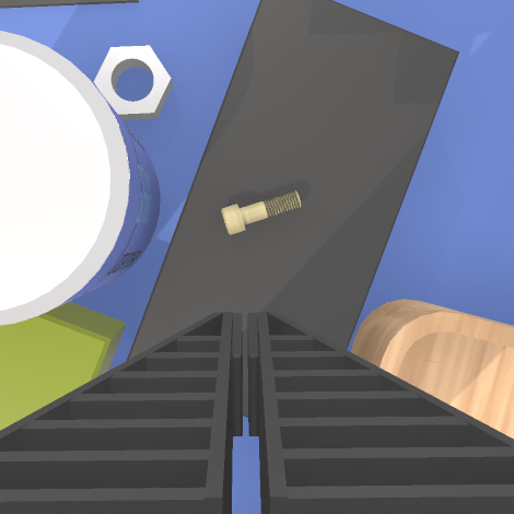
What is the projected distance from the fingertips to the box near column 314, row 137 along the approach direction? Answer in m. 0.113 metres
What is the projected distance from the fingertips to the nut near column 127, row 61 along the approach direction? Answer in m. 0.156 metres
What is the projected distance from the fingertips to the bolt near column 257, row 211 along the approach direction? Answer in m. 0.097 metres
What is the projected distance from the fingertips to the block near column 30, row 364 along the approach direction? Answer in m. 0.084 metres
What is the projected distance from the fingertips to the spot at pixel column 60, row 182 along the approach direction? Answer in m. 0.043 metres
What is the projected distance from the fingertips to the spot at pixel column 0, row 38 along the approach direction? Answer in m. 0.056 metres
